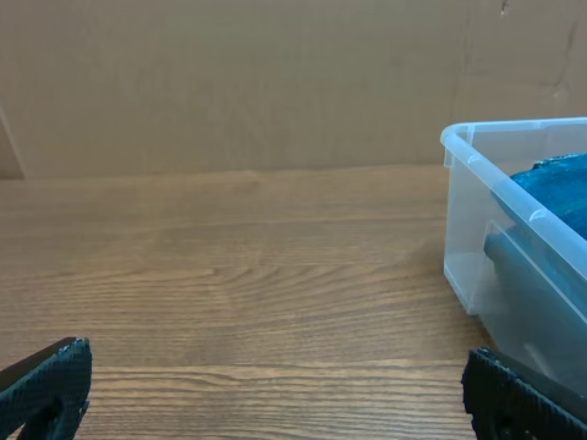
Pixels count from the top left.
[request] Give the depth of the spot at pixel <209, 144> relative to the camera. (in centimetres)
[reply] 61.0
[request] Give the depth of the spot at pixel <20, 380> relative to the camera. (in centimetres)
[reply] 6.9
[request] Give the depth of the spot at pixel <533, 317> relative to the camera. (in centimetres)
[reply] 24.8
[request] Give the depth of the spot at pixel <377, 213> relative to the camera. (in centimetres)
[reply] 49.3
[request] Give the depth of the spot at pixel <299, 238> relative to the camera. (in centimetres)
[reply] 44.9
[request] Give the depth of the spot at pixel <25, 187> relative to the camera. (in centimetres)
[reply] 60.2
